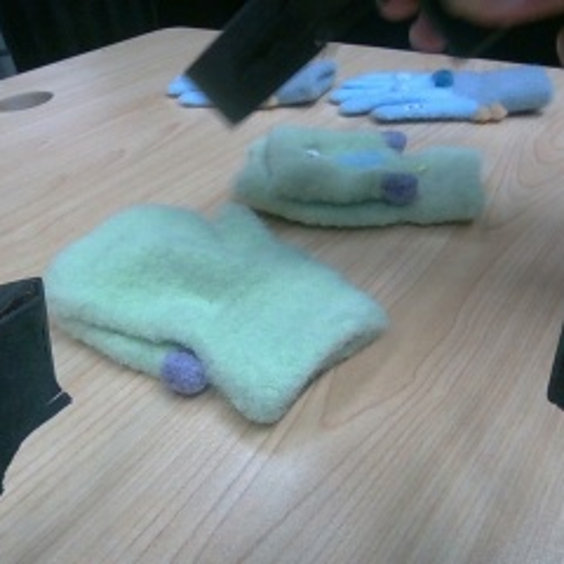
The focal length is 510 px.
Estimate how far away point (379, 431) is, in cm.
15.0
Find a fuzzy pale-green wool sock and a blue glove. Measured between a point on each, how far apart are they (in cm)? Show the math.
Fuzzy pale-green wool sock: pixel (200, 299), depth ≈ 17.5 cm
Blue glove: pixel (445, 95), depth ≈ 33.1 cm
Offset across the image ≈ 19.1 cm
Depth offset = 33.1 − 17.5 = 15.6 cm
Straight-line distance = √(offset across the image² + depth offset²) = √(19.1² + 15.6²) = 24.7 cm
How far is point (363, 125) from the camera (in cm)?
32.5
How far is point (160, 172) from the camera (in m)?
0.298
